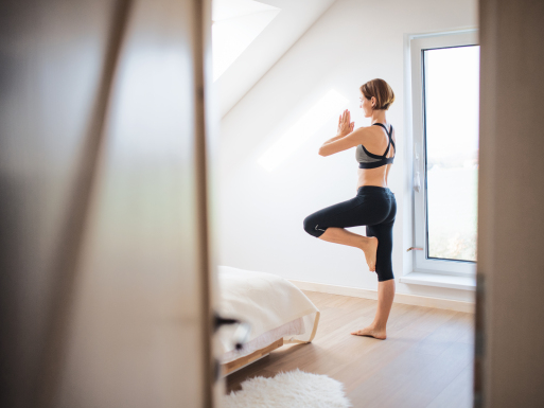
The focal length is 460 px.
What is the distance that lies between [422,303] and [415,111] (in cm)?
146

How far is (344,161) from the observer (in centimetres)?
374

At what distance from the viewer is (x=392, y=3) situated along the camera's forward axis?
11.4 ft

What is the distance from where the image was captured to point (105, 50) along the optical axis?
2.73 feet

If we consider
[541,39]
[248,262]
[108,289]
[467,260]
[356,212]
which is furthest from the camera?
[248,262]

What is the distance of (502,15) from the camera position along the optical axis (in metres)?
0.67

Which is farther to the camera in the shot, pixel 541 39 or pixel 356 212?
pixel 356 212

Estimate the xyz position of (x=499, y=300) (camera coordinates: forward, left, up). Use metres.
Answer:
(0.68, -0.34, -0.14)

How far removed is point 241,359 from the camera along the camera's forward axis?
2.20 metres

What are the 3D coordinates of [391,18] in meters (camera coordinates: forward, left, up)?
(3.47, -0.91, 1.41)

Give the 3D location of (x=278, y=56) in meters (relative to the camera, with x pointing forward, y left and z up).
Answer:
(4.01, -0.05, 1.30)

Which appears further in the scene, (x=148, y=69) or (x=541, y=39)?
(x=148, y=69)

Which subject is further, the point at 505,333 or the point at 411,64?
the point at 411,64

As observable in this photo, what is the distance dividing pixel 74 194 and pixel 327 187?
3146mm

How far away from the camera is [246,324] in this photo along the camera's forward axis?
0.92 m

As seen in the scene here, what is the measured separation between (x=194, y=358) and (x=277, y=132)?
3.33m

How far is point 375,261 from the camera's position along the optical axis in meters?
2.79

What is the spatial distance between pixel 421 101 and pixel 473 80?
0.38 metres

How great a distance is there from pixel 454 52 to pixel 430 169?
87 cm

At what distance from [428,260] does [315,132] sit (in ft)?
4.54

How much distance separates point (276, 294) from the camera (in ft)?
7.76

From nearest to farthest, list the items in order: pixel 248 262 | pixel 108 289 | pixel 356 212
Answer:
pixel 108 289, pixel 356 212, pixel 248 262

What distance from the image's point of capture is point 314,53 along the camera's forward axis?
12.7 ft
